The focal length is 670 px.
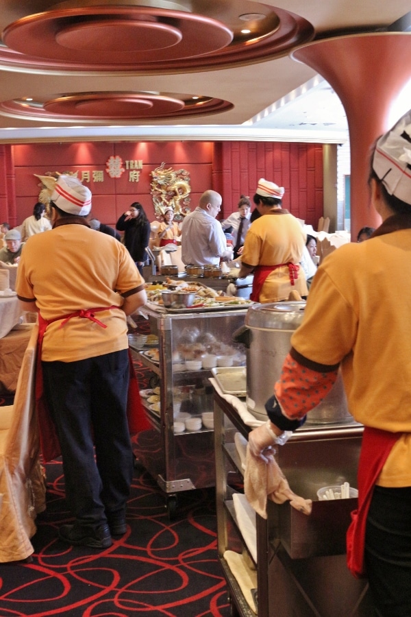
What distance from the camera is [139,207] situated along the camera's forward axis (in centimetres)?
885

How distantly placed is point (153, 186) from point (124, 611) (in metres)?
14.2

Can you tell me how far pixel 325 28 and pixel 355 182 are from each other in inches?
71.8

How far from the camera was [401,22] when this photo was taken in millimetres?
6957

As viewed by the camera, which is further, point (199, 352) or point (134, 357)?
point (134, 357)

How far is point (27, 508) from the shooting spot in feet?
9.73

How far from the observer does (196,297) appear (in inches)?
141

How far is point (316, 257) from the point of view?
8.58 metres

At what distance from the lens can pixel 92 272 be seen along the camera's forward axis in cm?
288

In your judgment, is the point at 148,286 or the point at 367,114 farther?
the point at 367,114

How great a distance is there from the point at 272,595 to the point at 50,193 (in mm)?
14916

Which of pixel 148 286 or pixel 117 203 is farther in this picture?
pixel 117 203

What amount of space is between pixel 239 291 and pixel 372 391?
3.70m

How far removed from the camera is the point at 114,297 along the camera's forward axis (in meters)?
3.01

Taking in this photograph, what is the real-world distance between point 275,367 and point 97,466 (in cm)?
163

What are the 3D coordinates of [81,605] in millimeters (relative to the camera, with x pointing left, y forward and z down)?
(463, 2488, 1105)

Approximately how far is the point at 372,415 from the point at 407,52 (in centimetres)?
643

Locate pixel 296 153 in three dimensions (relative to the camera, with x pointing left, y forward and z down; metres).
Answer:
(-2.29, 16.73, -3.87)

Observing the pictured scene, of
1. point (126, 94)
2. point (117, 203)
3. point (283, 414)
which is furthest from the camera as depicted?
point (117, 203)

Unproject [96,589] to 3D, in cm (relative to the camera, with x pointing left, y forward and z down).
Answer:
(42, 260, 109)

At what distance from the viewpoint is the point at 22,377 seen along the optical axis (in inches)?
111

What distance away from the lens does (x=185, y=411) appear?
3.32 meters

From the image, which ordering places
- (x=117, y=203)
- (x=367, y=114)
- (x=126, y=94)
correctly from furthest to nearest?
(x=117, y=203)
(x=126, y=94)
(x=367, y=114)
